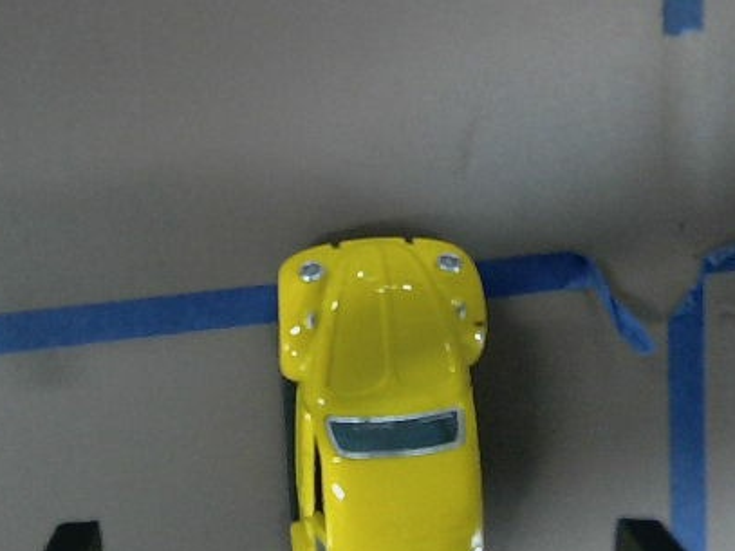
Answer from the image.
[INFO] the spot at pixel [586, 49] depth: 207 mm
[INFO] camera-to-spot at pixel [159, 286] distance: 204 mm
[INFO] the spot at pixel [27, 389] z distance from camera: 205 mm
